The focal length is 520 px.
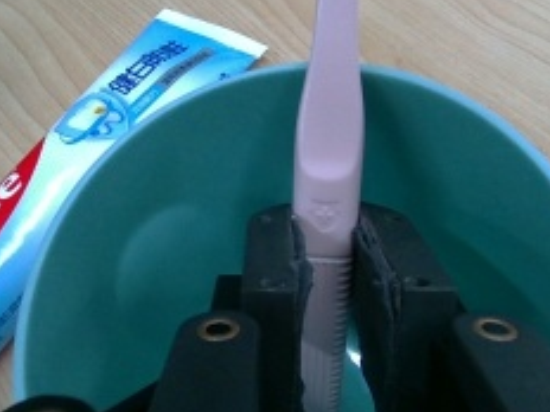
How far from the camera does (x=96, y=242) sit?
0.097m

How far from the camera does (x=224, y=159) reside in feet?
0.372

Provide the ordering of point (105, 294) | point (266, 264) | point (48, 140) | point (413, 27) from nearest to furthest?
point (266, 264) → point (105, 294) → point (48, 140) → point (413, 27)

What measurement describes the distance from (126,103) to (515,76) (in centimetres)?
15.7

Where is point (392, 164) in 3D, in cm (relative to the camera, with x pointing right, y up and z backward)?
(2.3, 0.8, -10.1)

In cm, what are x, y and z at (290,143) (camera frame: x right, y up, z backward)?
(0.3, 1.2, -10.1)

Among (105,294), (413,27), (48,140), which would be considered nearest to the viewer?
(105,294)

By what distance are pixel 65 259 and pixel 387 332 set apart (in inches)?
2.21

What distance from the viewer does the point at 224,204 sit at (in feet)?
0.381

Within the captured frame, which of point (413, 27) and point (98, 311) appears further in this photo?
point (413, 27)

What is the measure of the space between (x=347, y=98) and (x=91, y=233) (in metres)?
0.052

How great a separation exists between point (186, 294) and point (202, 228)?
1.9cm

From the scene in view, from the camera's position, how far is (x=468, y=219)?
102 millimetres

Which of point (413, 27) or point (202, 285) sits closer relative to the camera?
point (202, 285)

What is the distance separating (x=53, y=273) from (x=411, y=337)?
0.059 m

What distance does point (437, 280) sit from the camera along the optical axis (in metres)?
0.074

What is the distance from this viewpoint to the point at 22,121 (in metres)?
0.241

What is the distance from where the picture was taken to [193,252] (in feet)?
0.404

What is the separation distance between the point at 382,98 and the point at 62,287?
0.063 meters

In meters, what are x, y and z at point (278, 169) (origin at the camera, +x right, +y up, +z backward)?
(0.001, 0.007, -0.104)

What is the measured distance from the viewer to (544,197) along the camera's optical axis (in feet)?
0.264

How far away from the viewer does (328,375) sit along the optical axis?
0.095m

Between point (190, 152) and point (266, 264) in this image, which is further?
point (190, 152)
